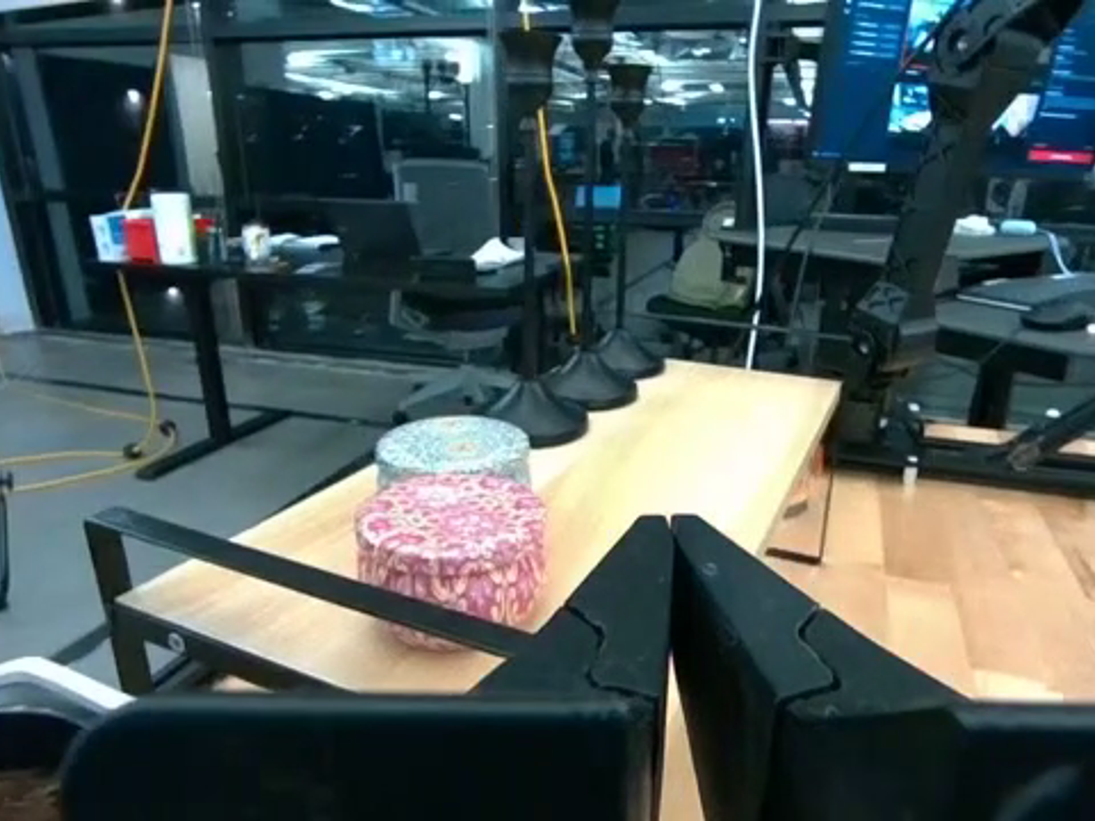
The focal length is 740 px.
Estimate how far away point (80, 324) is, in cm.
403.1
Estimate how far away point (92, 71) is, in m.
3.610
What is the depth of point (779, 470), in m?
0.391
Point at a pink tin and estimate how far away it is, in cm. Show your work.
Location: (448, 527)
Endpoints: (360, 507), (544, 563)
Span in pixels = √((544 - 360)² + (563 - 507)²) = 192 px
Actual span ≈ 6.3 cm
Distance = focal length · actual span / span in pixels = 740 · 6.3 / 192 = 24.3 cm
